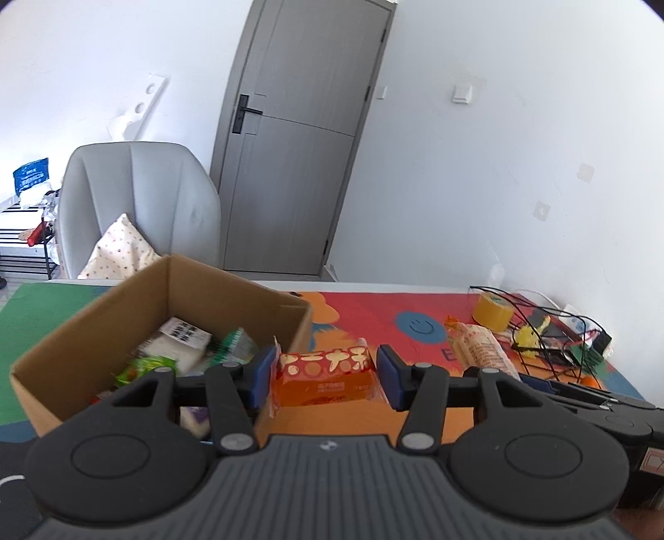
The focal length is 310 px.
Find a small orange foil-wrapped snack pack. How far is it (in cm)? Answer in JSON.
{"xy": [335, 376], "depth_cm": 13.1}
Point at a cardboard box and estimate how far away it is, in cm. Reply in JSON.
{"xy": [72, 364], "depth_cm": 16.4}
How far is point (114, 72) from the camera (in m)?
1.100
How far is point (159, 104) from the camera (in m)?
1.317
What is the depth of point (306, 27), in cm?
137.6
